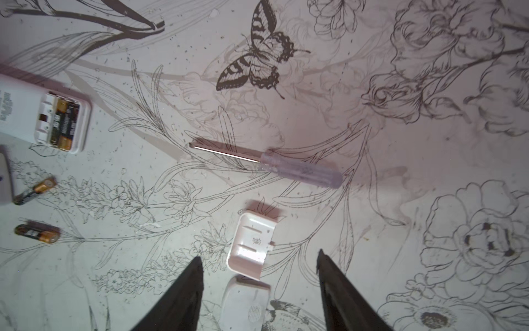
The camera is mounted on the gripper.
What distance is the white battery cover at pixel (251, 243) from the robot's fingertips (mm)? Tell me briefly. That's about 92 mm.
